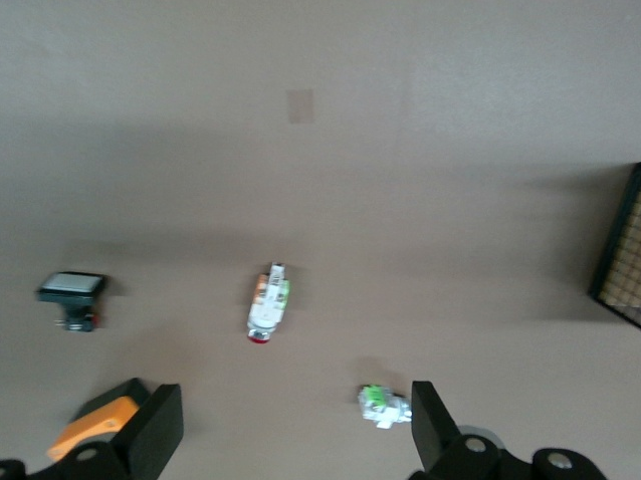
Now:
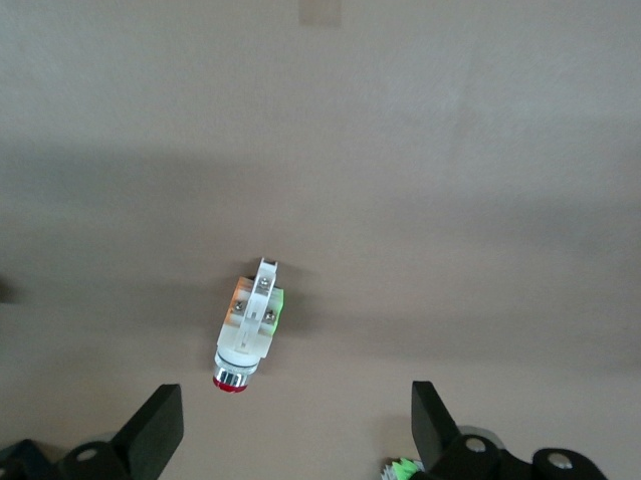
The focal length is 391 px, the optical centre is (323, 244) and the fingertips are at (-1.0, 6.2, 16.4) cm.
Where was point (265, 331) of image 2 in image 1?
[278, 307]
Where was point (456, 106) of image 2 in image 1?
[389, 164]
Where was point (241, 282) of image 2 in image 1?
[261, 278]
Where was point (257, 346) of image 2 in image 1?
[274, 316]
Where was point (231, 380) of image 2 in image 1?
[259, 336]
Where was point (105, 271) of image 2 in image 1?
[178, 274]
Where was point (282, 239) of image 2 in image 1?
[285, 250]
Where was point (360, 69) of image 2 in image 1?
[328, 147]
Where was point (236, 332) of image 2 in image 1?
[260, 308]
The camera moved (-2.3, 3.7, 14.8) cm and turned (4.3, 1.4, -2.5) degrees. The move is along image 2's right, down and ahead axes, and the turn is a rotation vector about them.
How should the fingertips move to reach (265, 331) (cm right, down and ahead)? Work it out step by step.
Same point in image 1: (278, 307)
Lens distortion: small
Corrected for the turn = (278, 307) rotated by (-4.3, -1.4, 2.5) degrees = (264, 335)
Disparity in y = 335 - 331 = 4 px, too small to triangulate
Estimated depth ≈ 22.6 cm
Right of the camera = (x - centre x) * depth / focal length = (265 - 323) * 22.6 / 391 = -3.4 cm
Down from the camera = (y - centre y) * depth / focal length = (331 - 244) * 22.6 / 391 = 5.0 cm
Offset = (right, down, depth) - fingertips = (-3.4, 5.0, 22.6) - (-1.0, 6.2, 16.4) = (-2.4, -1.2, 6.2) cm
If I closed now, would that point be between the fingertips? no
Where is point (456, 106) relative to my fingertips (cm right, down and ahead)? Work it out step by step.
Same point in image 1: (389, 164)
Lens distortion: small
Corrected for the turn = (389, 164) rotated by (-4.3, -1.4, 2.5) degrees = (381, 197)
Disparity in y = 197 - 106 = 91 px
Pixels from centre = 197 - 244 = -47 px
Depth = (focal length * move down - pixels from centre * move ahead) / disparity = (391 * 3.7 - (-47) * 14.8) / 91 = (1446.7 - (-695.6)) / 91 = 2142.3 / 91 = 23.5 cm
Right of the camera = (x - centre x) * depth / focal length = (456 - 323) * 23.5 / 391 = 8.0 cm
Down from the camera = (y - centre y) * depth / focal length = (106 - 244) * 23.5 / 391 = -8.3 cm
Offset = (right, down, depth) - fingertips = (8.0, -8.3, 23.5) - (-1.0, 6.2, 16.4) = (9.0, -14.5, 7.1) cm
If I closed now, would that point be between the fingertips? no
